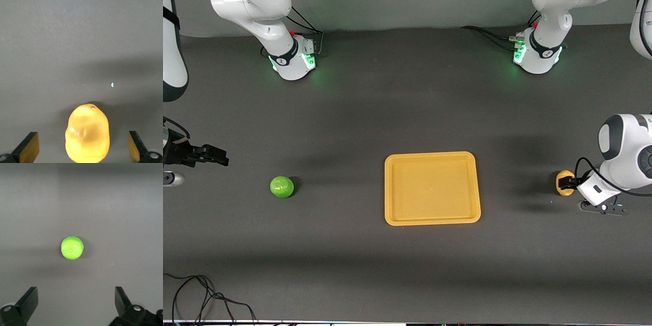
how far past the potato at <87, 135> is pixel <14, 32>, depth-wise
Approximately 0.033 m
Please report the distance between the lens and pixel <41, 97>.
Approximately 0.243 m
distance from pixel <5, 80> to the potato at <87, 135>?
Approximately 0.151 m
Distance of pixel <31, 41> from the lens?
Approximately 0.225 m
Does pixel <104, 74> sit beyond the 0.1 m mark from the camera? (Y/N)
Y
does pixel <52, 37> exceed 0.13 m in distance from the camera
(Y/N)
Y
